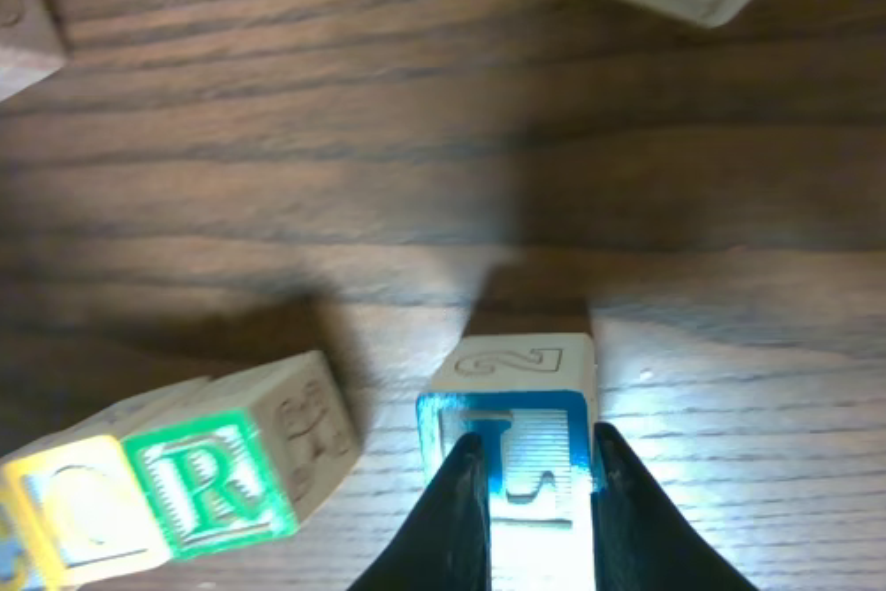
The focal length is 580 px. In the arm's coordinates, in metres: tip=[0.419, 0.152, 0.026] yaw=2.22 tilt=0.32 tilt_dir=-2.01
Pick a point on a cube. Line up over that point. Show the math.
Cube: pixel (241, 459)
Going straight down, the gripper lands at: (520, 480)
Error right in the picture ≈ -0.054 m
Error up in the picture ≈ -0.003 m
Picture right, in the arm's axes = (cos(yaw), sin(yaw)) = (cos(2.22), sin(2.22)) = (-0.605, 0.797)
Picture up, in the arm's axes = (-sin(yaw), cos(yaw)) = (-0.797, -0.605)
Move = error right × picture right + error up × picture up = -0.054 × (-0.605, 0.797) + (-0.003) × (-0.797, -0.605) = (0.035, -0.041) m
Target = tip + move = (0.419, 0.152) + (0.035, -0.041) = (0.454, 0.111) m
Length of the move = √(0.035² + (-0.041)²) = 0.054 m
Already lined up (within 0.02 m)? 0.054 ≥ 0.02, so no
